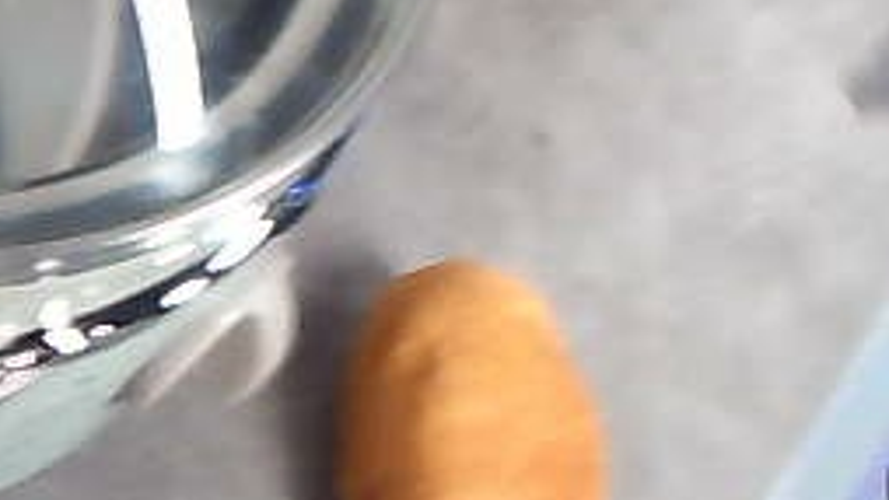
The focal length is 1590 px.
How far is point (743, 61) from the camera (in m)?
0.56
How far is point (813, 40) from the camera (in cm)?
59.6
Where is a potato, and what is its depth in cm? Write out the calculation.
Location: (467, 414)
Opposite edges: (341, 452), (603, 452)
Size in pixels = 603 − 341 = 262 px
Actual size ≈ 6.6 cm
Distance from the camera = focal length × actual size ÷ size in pixels = 1590 × 6.6 ÷ 262 = 40.1 cm
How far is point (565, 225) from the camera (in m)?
0.47
